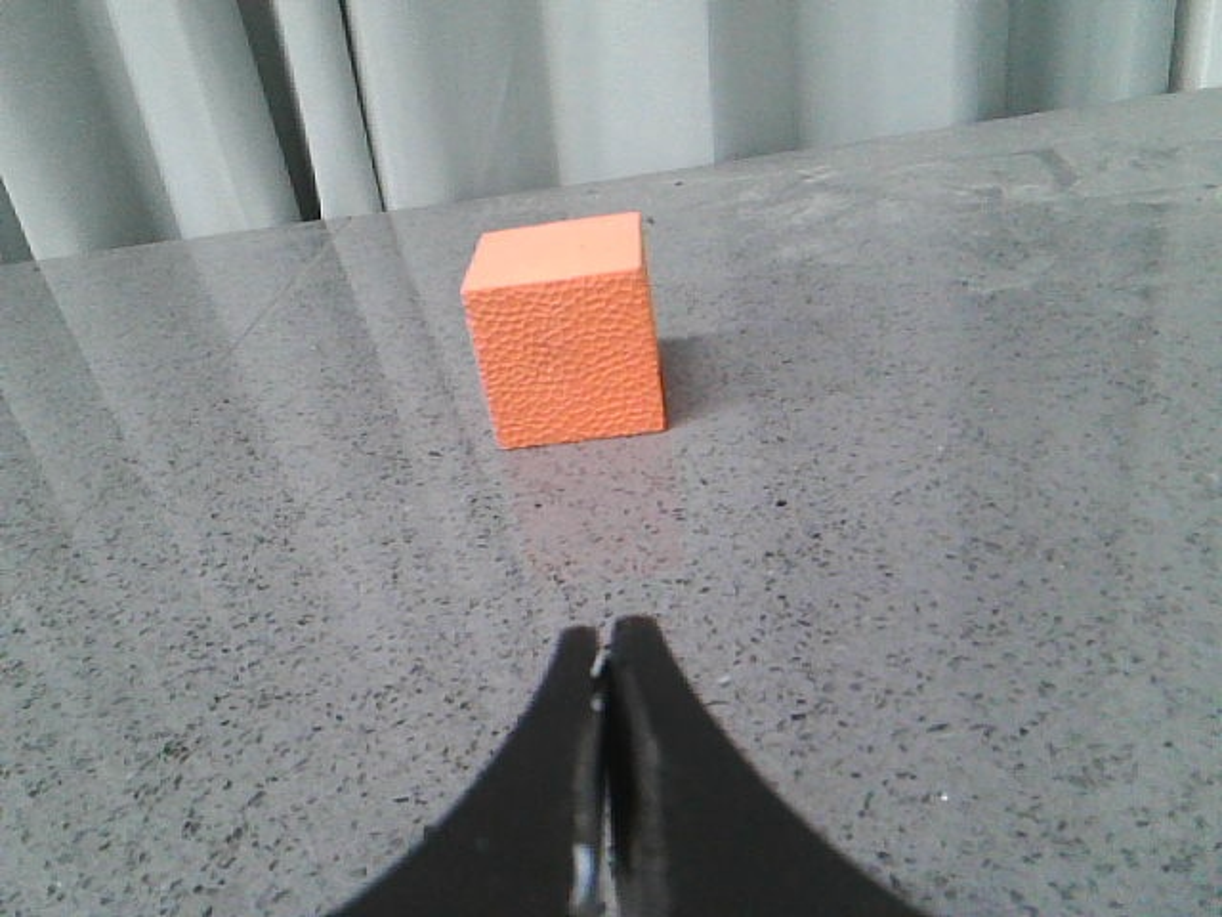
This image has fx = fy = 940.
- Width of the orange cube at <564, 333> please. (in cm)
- Around 6.0 centimetres, I'd say.
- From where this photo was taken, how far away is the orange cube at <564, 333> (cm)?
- 30.5 centimetres.
